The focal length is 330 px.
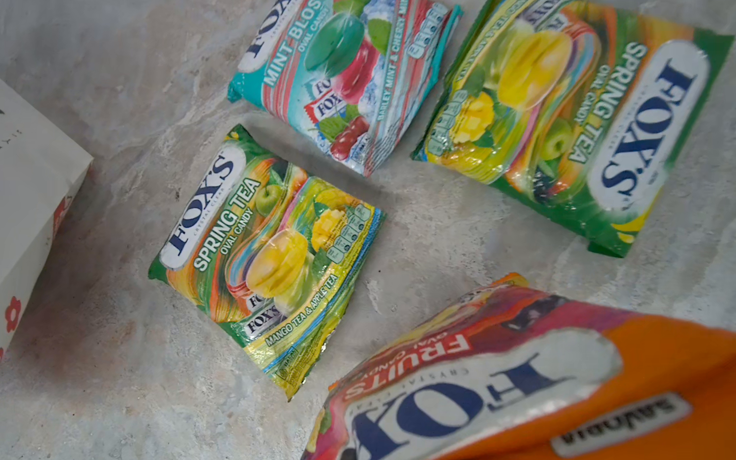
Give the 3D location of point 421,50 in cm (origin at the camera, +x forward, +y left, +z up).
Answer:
(26.1, -3.8, 12.0)

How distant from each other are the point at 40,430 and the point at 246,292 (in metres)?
0.236

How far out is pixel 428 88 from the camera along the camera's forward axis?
0.253 metres

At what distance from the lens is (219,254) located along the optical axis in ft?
0.768

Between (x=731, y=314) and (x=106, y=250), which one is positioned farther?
(x=106, y=250)

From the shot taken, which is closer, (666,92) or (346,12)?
(666,92)

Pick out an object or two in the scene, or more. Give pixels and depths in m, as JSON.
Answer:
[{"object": "teal packet", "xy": [339, 62], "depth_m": 0.262}]

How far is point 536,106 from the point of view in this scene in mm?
217

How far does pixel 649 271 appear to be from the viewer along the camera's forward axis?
0.212 m

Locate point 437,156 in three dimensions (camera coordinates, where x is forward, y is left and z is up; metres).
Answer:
(0.237, -0.047, 0.045)

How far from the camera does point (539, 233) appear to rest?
0.756 ft

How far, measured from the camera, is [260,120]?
0.295m

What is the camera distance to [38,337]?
28.5 cm

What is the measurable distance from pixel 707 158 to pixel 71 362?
0.503 meters

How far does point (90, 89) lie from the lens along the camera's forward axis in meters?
0.339

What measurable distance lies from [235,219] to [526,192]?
0.199 m

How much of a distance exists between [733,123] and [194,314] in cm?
39.7

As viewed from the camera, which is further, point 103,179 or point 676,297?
point 103,179
